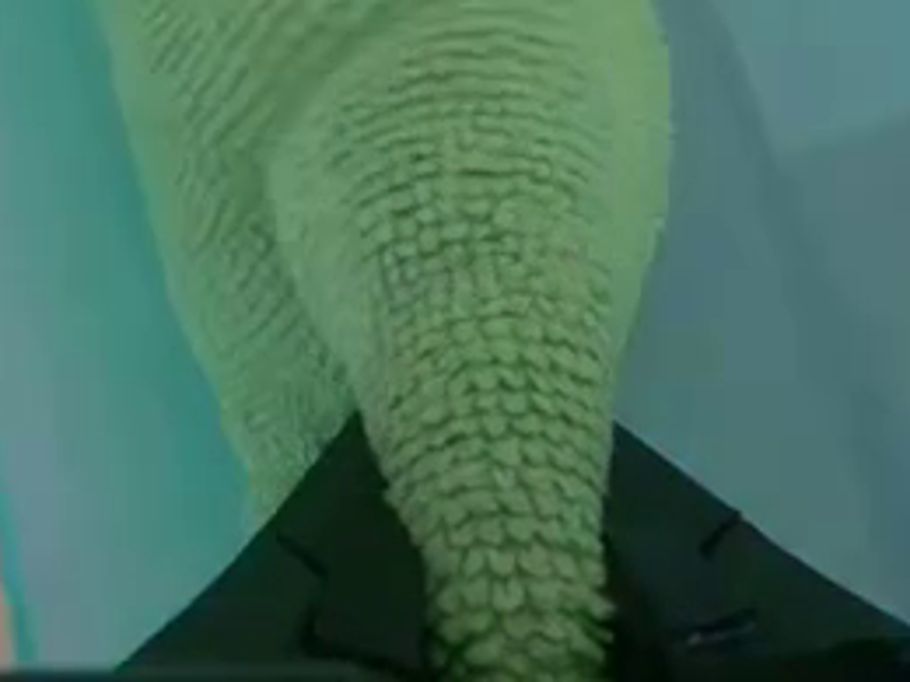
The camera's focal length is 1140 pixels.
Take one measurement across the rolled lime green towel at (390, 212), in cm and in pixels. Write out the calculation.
True span ≈ 4.7 cm
Endpoints: (167, 261), (670, 151)
Span in the image = √((670 − 167)² + (261 − 151)²) = 515 px
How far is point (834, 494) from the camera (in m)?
0.139
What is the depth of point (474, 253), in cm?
8.4
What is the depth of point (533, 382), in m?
0.081
